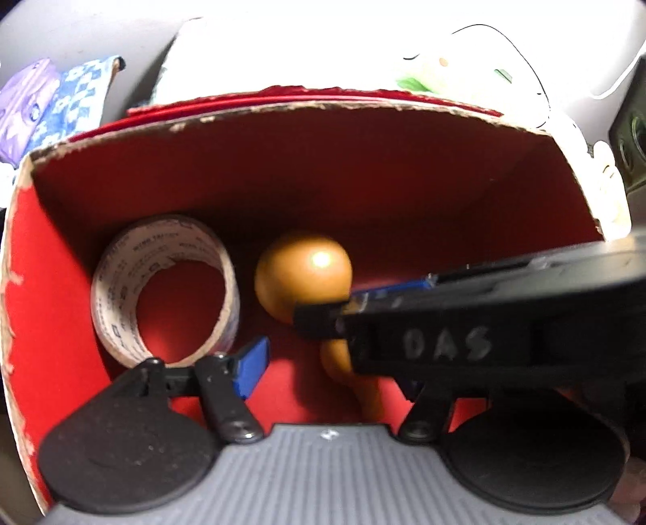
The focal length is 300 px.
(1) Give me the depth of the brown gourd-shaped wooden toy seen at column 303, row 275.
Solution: It's 6 in away.
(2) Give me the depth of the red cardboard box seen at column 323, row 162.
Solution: It's 5 in away.
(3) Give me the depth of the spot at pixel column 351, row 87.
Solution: It's 12 in away.
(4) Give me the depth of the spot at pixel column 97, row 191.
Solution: It's 4 in away.
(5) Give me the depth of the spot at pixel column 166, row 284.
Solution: It's 7 in away.
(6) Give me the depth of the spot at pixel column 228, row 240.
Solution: It's 8 in away.
